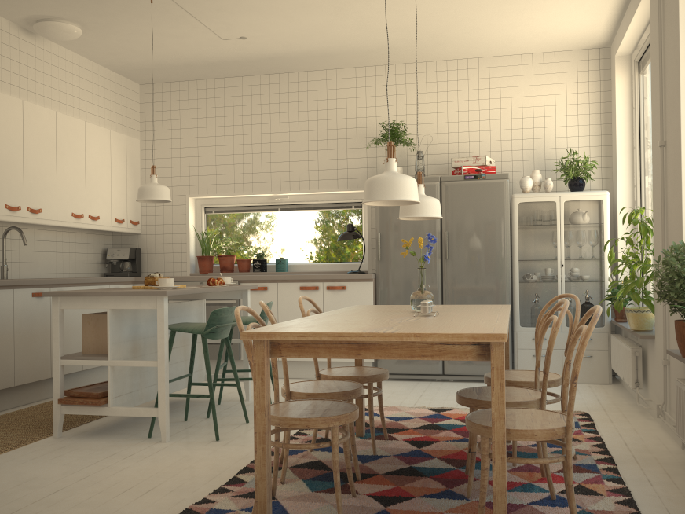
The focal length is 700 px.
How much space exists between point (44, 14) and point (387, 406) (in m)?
3.83

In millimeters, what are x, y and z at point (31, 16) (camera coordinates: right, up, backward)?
(-2324, 1801, -5298)

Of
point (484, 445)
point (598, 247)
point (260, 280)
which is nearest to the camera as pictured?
point (484, 445)

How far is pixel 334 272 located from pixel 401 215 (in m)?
3.20

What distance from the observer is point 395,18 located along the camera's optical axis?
5384 mm

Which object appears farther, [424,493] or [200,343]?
[200,343]

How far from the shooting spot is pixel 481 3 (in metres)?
5.09

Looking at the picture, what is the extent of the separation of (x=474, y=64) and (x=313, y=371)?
10.4ft

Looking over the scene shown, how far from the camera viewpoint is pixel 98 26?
552 centimetres

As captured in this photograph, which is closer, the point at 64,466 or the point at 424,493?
the point at 424,493

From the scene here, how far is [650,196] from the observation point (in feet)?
17.4

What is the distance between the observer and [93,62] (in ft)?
21.1

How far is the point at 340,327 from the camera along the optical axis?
2.51m

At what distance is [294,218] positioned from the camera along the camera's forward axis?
6977mm

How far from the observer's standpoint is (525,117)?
20.6 ft

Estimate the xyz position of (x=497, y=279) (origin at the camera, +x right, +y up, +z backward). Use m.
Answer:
(1.30, -0.19, -5.80)

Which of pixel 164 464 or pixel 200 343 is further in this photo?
pixel 200 343

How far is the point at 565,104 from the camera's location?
20.3ft

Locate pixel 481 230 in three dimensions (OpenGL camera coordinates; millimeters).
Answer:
(1168, 221, -5841)

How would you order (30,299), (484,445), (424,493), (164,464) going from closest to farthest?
1. (484,445)
2. (424,493)
3. (164,464)
4. (30,299)

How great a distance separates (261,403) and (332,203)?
15.0ft

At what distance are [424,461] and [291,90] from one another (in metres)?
4.38

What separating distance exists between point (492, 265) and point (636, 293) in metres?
1.58
